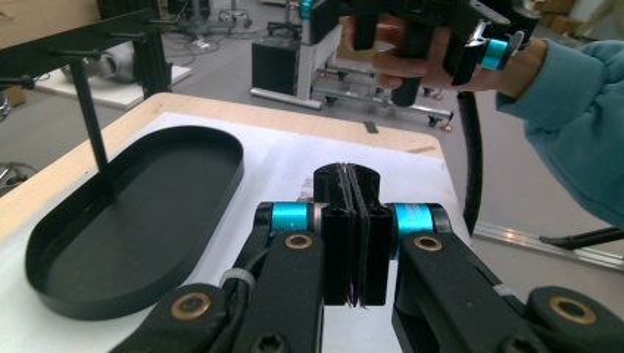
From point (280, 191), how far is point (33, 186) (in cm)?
33.0

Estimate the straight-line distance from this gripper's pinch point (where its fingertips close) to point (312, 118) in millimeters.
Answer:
554

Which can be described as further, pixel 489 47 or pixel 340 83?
pixel 340 83

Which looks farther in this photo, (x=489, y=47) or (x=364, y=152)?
(x=364, y=152)

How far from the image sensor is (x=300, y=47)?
6.569 ft

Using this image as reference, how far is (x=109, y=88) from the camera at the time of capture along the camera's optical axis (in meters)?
2.038

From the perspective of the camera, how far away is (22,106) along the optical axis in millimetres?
1844

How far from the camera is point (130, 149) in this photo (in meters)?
0.428

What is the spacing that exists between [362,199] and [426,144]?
56.2 cm

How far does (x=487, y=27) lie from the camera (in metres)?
0.191

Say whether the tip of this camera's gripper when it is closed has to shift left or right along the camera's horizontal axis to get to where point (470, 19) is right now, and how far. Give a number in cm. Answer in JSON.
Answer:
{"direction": "right", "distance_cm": 9.1}

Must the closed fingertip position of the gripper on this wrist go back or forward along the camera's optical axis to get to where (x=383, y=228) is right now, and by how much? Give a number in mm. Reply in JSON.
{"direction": "back", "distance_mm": 34}

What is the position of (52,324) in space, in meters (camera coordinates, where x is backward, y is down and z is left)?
(-0.265, 0.123, 0.217)

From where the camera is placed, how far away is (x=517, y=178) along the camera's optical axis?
5.723 feet

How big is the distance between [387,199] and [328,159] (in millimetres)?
116

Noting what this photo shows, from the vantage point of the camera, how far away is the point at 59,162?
466 millimetres

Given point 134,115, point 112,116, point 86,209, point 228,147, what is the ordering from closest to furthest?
point 86,209 < point 228,147 < point 134,115 < point 112,116

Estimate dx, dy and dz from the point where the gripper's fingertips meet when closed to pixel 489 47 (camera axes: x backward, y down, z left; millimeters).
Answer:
(-70, -82, -93)

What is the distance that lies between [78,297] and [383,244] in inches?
12.58

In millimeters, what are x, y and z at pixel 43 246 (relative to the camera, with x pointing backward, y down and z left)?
(-307, 68, 261)

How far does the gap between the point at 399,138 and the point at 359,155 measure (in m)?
0.127

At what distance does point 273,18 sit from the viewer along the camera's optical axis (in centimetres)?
414.3

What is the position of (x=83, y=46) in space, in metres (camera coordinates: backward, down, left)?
(-0.290, -0.120, 0.210)

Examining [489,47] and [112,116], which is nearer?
[489,47]

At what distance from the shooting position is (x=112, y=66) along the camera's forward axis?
78.80 inches

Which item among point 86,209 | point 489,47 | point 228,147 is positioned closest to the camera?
point 489,47

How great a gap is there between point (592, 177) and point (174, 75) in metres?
2.514
